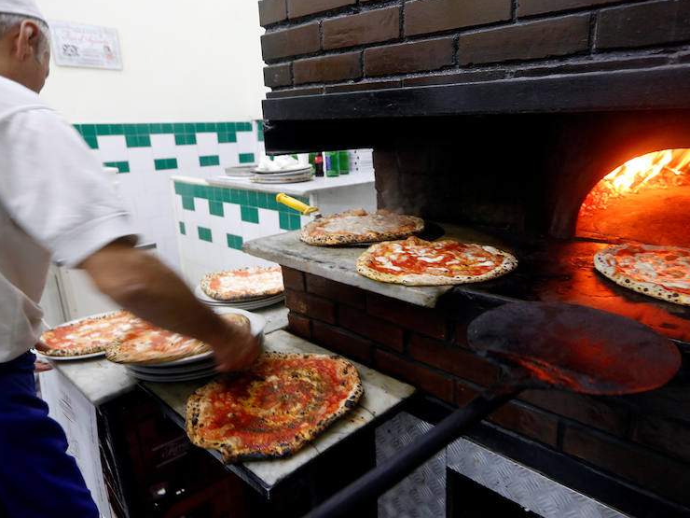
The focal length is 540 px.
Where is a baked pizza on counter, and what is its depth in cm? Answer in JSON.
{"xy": [160, 343], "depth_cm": 109.4}
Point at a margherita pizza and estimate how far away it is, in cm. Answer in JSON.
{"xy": [271, 404], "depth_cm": 95.2}
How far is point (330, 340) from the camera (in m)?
1.19
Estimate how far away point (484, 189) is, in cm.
111.1
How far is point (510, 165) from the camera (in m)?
1.05
